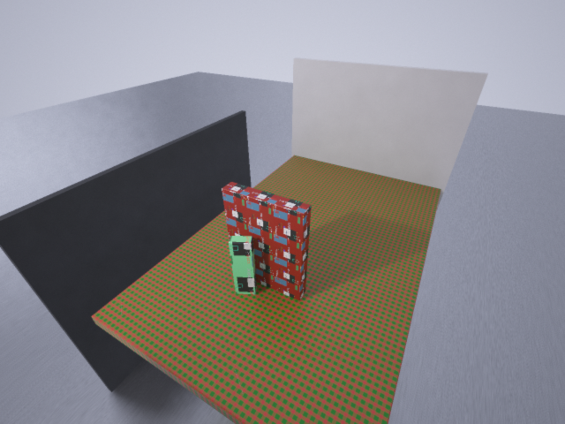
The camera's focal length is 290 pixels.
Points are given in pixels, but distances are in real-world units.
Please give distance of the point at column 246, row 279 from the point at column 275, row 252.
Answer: 92 mm
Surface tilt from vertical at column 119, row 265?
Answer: 0 degrees
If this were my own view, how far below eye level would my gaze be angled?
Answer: 35 degrees
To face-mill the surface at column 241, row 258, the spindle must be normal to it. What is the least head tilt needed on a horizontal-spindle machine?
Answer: 0 degrees
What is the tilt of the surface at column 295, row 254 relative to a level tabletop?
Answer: 90 degrees
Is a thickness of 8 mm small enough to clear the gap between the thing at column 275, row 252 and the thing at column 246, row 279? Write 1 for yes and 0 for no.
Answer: 1
